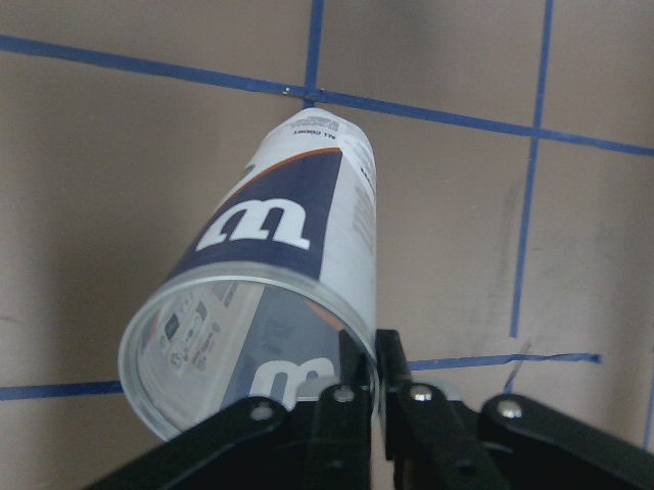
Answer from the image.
(1) camera to the surface at (10,246) longer than camera to the surface at (586,344)? Write 1 for yes and 0 for no.
Solution: 0
(2) For the surface at (545,250) and the surface at (190,170), whose distance to the camera is larger? Tell me briefly.
Solution: Farther: the surface at (545,250)
(3) Report the depth value at the surface at (230,455). Tell me briefly.
Solution: It's roughly 3.7 inches from the lens.
(4) What's the z-distance of the surface at (158,209) from the camera? Tell me briefly.
Solution: I'd estimate 14.3 inches.
